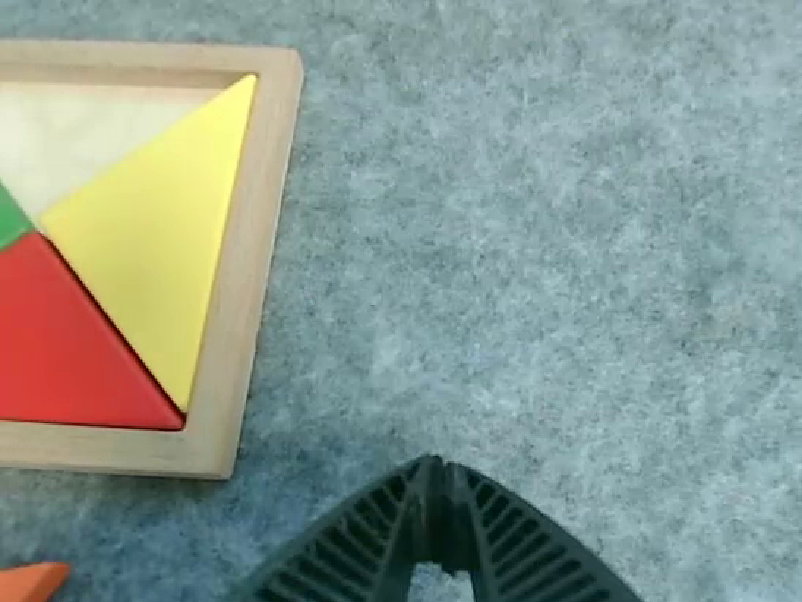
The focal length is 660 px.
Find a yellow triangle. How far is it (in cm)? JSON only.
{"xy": [141, 233], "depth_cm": 16.6}
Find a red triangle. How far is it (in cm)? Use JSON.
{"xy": [69, 369], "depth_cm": 15.5}
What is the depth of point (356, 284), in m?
0.171
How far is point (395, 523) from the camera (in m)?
0.107
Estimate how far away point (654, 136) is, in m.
0.185
